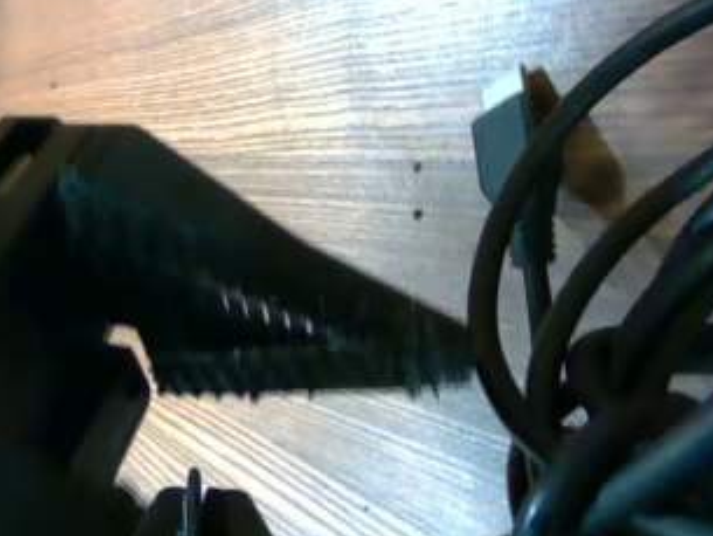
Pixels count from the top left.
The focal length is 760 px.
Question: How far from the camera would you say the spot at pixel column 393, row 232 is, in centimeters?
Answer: 24.7 centimeters

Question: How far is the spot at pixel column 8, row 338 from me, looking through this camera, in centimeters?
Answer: 12.6 centimeters

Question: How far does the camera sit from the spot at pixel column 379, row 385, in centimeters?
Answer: 14.4 centimeters

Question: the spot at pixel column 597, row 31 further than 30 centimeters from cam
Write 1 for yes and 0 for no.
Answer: 0

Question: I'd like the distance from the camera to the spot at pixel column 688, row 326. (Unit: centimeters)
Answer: 15.4 centimeters

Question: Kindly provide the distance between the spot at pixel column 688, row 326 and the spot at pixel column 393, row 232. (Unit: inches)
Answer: 4.2 inches

